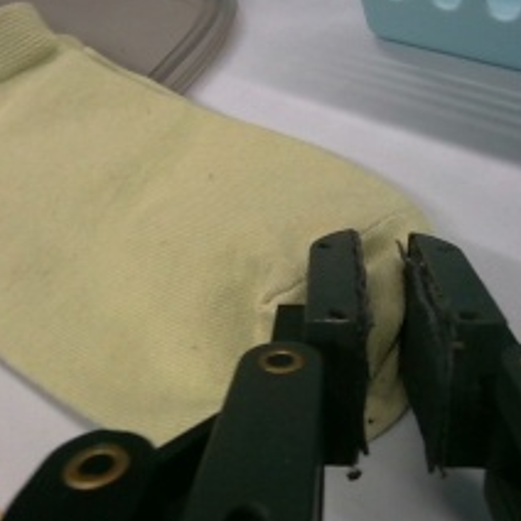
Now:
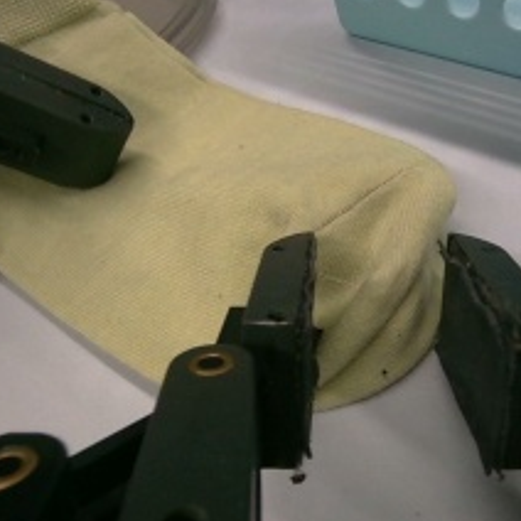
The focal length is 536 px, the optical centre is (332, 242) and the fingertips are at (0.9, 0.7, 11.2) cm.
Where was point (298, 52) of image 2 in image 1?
[324, 58]
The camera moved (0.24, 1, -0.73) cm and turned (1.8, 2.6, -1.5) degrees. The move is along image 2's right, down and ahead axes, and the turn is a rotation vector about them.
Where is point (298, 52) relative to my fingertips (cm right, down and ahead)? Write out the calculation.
Match in image 1: (324, 58)
Lens distortion: small
Corrected for the turn = (324, 58) rotated by (-1.8, -2.6, 1.5) degrees = (304, 76)
Parallax in y = 76 - 52 = 24 px
Pixels from centre = 76 - 242 = -166 px
Depth = (focal length × move down - pixels from centre × move ahead) / parallax = (536 × 1 - (-166) × (-0.73)) / 24 = (536 - 121.18) / 24 = 414.82 / 24 = 17.3 cm
Right of the camera = (x - centre x) × depth / focal length = (298 - 332) × 17.3 / 536 = -1.1 cm
Down from the camera = (y - centre y) × depth / focal length = (52 - 242) × 17.3 / 536 = -6.1 cm
From the fingertips = (right, down, depth) - fingertips = (-1.1, -6.1, 17.3) - (0.9, 0.7, 11.2) = (-2.0, -6.8, 6.1) cm
Between the fingers? no
